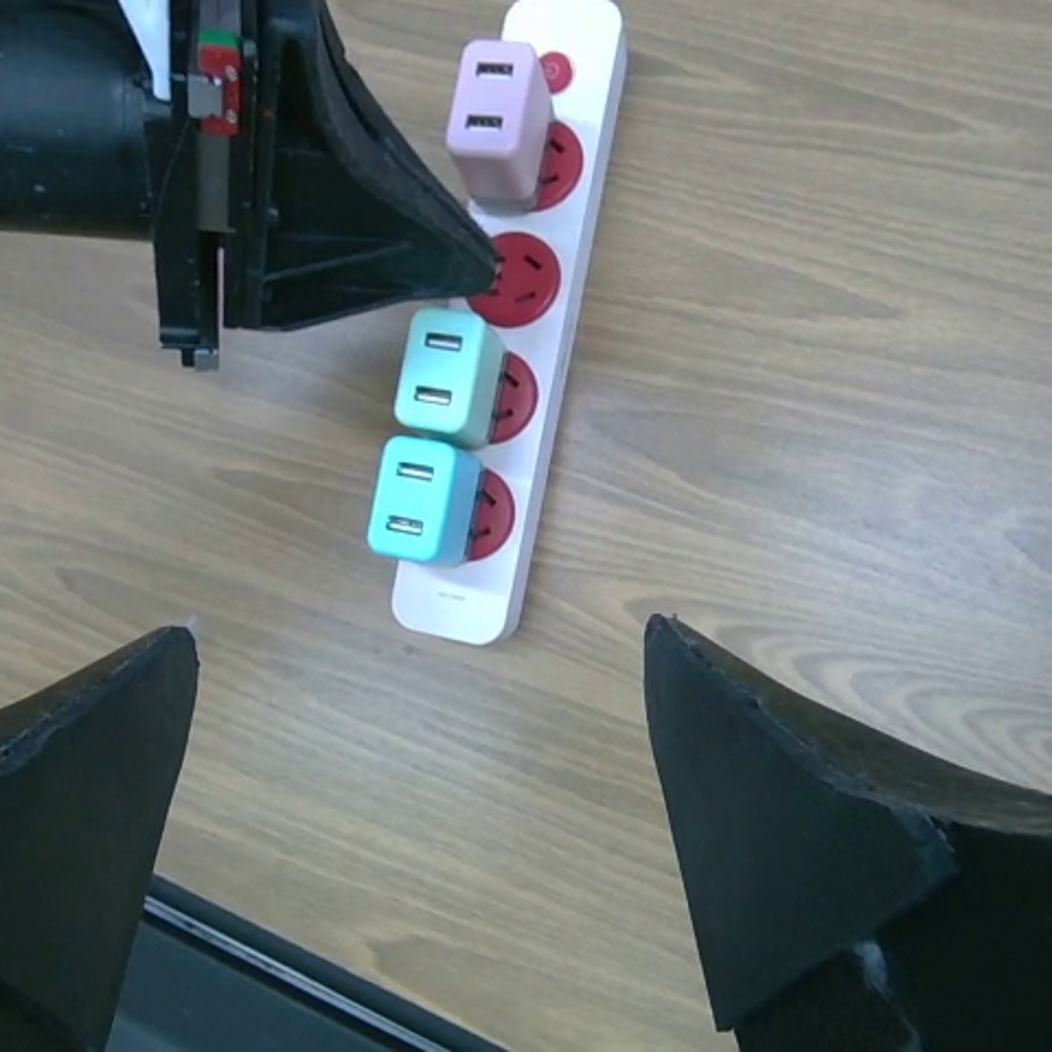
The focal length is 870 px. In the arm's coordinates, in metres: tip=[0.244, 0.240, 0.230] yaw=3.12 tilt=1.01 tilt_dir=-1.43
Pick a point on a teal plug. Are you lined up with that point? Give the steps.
Teal plug: at (426, 492)
Where the gripper would land if lowered vertically: (562, 638)
Gap right in the picture ≈ -0.034 m
Gap up in the picture ≈ 0.048 m
Picture right, in the arm's axes = (cos(yaw), sin(yaw)) = (cos(3.12), sin(3.12)) = (-1.000, 0.022)
Picture up, in the arm's axes = (-sin(yaw), cos(yaw)) = (-0.022, -1.000)
Move = gap right × picture right + gap up × picture up = -0.034 × (-1.000, 0.022) + 0.048 × (-0.022, -1.000) = (0.033, -0.049) m
New position = tip + move = (0.244, 0.240) + (0.033, -0.049) = (0.277, 0.191) m
Distance to move = √(0.033² + (-0.049)²) = 0.059 m
Lined up (within 0.02 m)? 0.059 ≥ 0.02, so no
